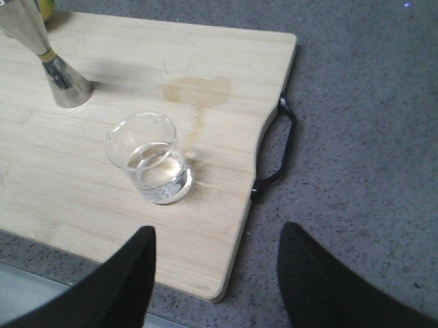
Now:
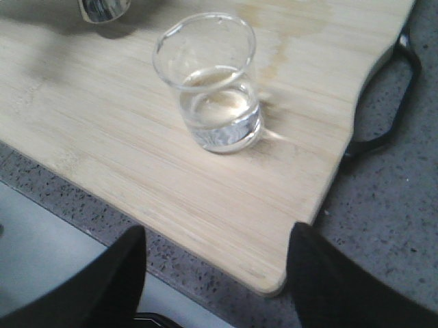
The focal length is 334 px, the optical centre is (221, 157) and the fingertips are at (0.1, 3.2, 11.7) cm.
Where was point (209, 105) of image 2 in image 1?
[151, 170]
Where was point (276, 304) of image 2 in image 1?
[222, 306]
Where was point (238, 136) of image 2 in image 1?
[175, 190]
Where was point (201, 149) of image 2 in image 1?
[151, 204]
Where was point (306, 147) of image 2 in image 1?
[226, 190]
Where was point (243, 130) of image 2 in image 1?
[178, 185]
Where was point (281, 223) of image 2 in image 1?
[216, 248]
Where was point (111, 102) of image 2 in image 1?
[73, 177]
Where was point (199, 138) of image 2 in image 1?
[148, 196]
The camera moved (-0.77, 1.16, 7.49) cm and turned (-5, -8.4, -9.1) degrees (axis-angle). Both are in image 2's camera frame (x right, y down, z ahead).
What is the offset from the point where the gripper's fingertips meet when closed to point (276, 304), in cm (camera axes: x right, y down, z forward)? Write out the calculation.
In image 1: (222, 306)
Lens distortion: small
With the camera's turn undone = (222, 306) rotated by (5, 8.4, 9.1) degrees = (249, 275)
Parallax in y = 275 - 304 = -29 px
Pixels from centre = 275 - 157 = 118 px
Depth = (focal length * move down - pixels from centre * move ahead) / parallax = (334 * 1.16 - 118 * 7.49) / (-29) = (387.44 - 883.82) / (-29) = -496.38 / (-29) = 17.1 cm
Right of the camera = (x - centre x) * depth / focal length = (276 - 221) * 17.1 / 334 = 2.8 cm
Down from the camera = (y - centre y) * depth / focal length = (304 - 157) * 17.1 / 334 = 7.5 cm
From the fingertips = (right, down, depth) - fingertips = (2.8, 7.5, 17.1) - (0.1, 3.2, 11.7) = (2.7, 4.3, 5.4) cm
Between the fingers? no
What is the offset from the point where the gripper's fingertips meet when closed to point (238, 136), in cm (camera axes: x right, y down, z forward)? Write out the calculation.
In image 1: (175, 190)
Lens distortion: small
With the camera's turn undone = (175, 190) rotated by (5, 8.4, 9.1) degrees = (222, 157)
Parallax in y = 157 - 136 = 21 px
Pixels from centre = 157 - 157 = 0 px
Depth = (focal length * move down - pixels from centre * move ahead) / parallax = (334 * 1.16 - 0 * 7.49) / 21 = (387.44 - 0) / 21 = 387.44 / 21 = 18.4 cm
Right of the camera = (x - centre x) * depth / focal length = (238 - 221) * 18.4 / 334 = 0.9 cm
Down from the camera = (y - centre y) * depth / focal length = (136 - 157) * 18.4 / 334 = -1.2 cm
From the fingertips = (right, down, depth) - fingertips = (0.9, -1.2, 18.4) - (0.1, 3.2, 11.7) = (0.8, -4.4, 6.7) cm
Between the fingers? no
